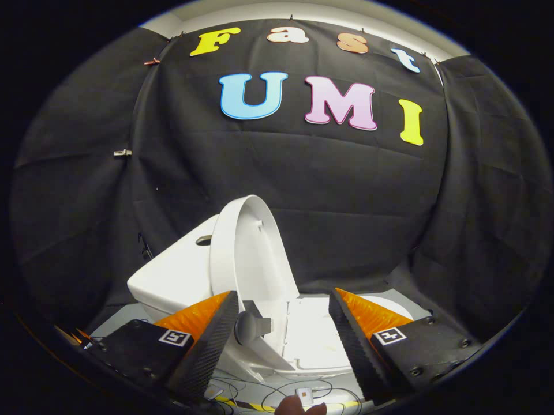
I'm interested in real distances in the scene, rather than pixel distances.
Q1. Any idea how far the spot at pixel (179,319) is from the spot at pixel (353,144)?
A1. The vector from the spot at pixel (179,319) to the spot at pixel (353,144) has a length of 0.88 m.

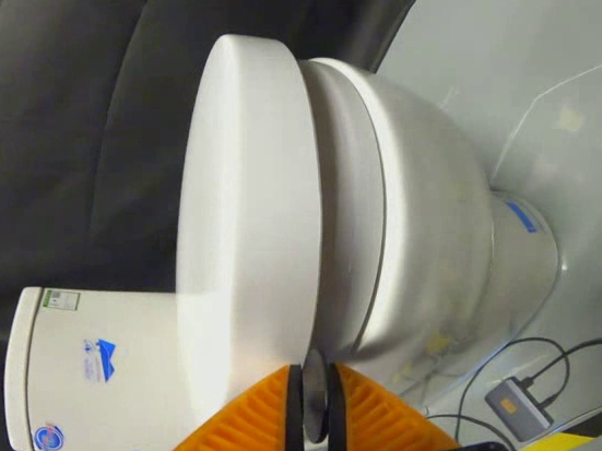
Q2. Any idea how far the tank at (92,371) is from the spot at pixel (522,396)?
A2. The vector from the tank at (92,371) to the spot at pixel (522,396) has a length of 0.57 m.

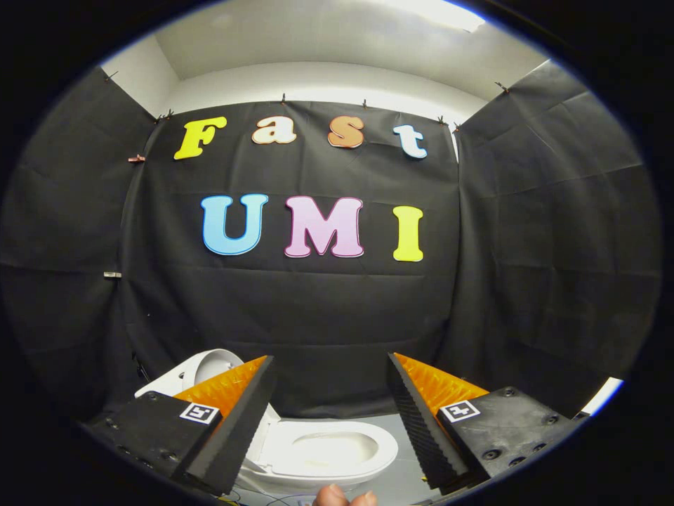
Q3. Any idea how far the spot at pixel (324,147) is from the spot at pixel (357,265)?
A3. The vector from the spot at pixel (324,147) to the spot at pixel (357,265) has a length of 0.71 m.

